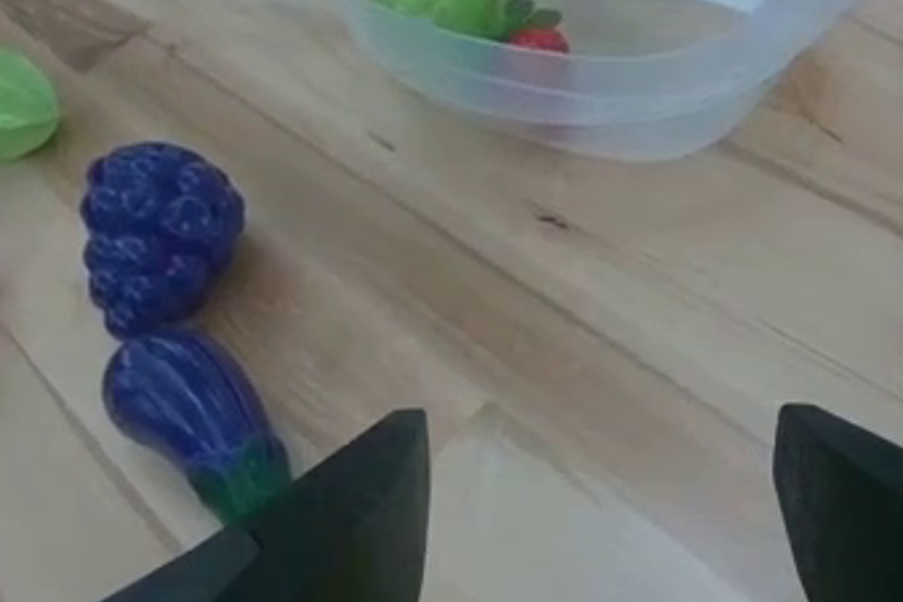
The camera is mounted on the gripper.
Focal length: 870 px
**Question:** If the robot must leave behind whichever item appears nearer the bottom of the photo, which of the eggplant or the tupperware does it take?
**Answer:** the tupperware

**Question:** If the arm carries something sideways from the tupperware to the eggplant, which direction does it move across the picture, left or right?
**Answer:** left

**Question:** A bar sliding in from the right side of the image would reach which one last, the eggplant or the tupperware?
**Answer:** the eggplant

